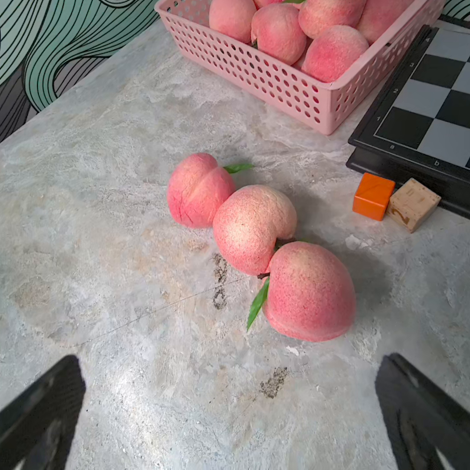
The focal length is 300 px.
the peach at pixel column 256, row 218 real width: 0.08 m
sensor-to-orange cube distance: 0.29 m
est. distance the peach at pixel column 256, row 218 to the orange cube at pixel column 375, row 190: 0.12 m
the pink basket/the peach at pixel column 256, row 218 closer to camera: The peach
